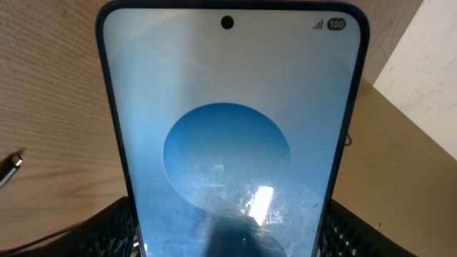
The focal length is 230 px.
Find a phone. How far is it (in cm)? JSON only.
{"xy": [232, 74], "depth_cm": 7.1}
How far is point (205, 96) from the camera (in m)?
0.074
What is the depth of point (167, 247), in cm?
9.9
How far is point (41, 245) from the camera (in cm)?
34.0
